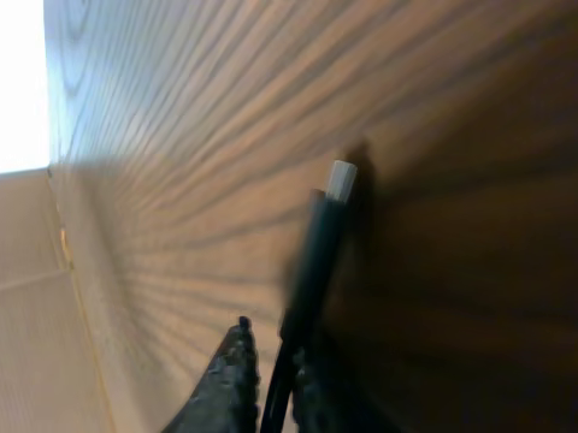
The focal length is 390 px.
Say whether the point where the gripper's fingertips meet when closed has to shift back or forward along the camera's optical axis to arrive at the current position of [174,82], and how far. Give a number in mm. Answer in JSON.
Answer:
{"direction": "forward", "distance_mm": 45}

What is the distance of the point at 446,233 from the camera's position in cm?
6.3

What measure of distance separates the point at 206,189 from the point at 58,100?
14.82 inches

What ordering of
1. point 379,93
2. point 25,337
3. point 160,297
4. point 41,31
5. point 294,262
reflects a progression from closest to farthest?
point 379,93 < point 294,262 < point 160,297 < point 41,31 < point 25,337

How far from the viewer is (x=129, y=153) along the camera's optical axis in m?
0.210

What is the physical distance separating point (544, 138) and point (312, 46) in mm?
47

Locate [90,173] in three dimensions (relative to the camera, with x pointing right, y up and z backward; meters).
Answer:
(-0.174, 0.038, -0.331)

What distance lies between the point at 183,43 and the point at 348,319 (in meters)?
0.101

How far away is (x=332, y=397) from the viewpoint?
65mm

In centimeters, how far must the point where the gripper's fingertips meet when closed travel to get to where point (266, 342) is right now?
2.5

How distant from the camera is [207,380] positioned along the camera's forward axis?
71 mm

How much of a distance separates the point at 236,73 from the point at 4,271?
32.35 inches

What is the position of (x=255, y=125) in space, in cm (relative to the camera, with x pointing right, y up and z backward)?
(-0.9, 2.4, -10.1)

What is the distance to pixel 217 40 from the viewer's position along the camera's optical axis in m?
0.108

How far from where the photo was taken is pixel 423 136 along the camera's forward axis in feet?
0.205

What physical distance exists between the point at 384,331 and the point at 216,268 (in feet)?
0.256

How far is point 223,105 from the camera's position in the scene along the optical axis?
4.43 inches

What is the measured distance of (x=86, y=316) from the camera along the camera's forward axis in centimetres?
72.4

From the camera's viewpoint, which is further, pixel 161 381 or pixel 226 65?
pixel 161 381

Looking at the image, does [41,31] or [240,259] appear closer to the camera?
[240,259]

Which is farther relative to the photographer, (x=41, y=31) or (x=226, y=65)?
(x=41, y=31)

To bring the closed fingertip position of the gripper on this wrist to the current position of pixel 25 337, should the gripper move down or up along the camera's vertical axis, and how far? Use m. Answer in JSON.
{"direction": "down", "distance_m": 0.197}

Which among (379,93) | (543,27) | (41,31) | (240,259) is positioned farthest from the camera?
(41,31)

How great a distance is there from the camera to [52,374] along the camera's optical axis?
0.718 metres

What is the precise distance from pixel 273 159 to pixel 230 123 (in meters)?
0.023

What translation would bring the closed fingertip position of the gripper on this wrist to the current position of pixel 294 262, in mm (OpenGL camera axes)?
(8, 23, -4)

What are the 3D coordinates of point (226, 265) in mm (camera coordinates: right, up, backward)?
(-21, -17, -133)
